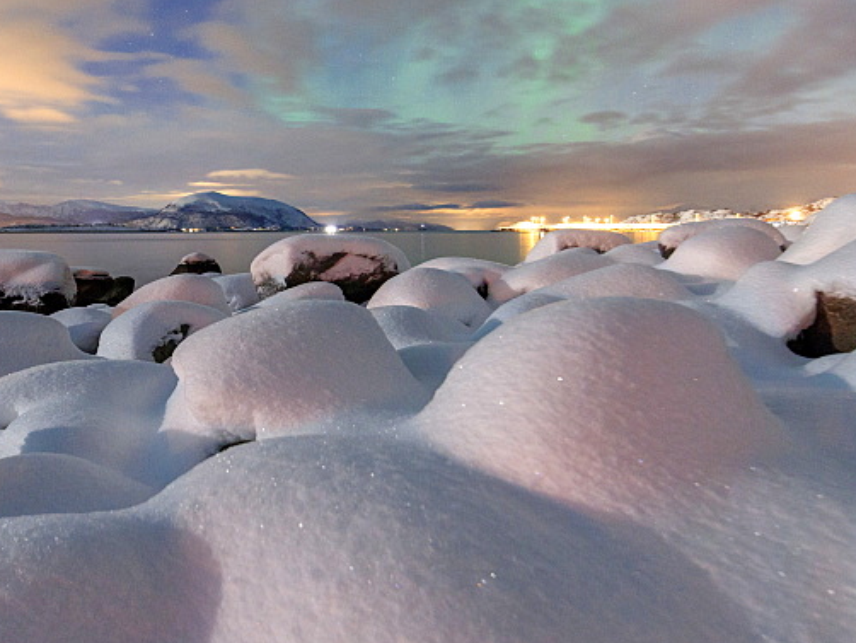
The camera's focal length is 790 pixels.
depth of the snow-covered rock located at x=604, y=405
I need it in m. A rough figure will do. 1.9 meters
